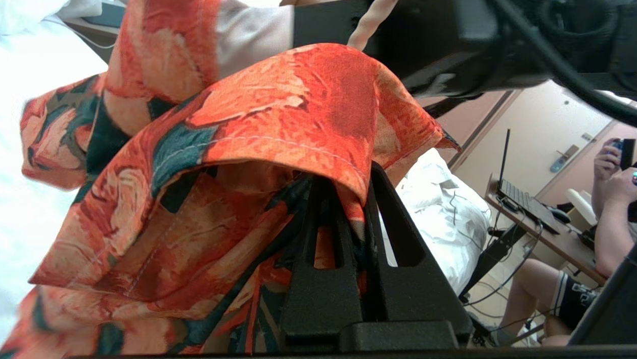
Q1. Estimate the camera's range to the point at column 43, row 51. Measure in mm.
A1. Depth: 774 mm.

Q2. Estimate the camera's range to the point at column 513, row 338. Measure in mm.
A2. Depth: 1549 mm.

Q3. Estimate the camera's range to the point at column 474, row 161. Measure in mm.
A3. Depth: 3460 mm.

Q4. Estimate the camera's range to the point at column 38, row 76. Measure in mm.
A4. Depth: 686 mm.

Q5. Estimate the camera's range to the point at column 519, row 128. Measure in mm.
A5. Depth: 3197 mm.

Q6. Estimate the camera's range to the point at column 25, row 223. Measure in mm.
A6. Depth: 425 mm.

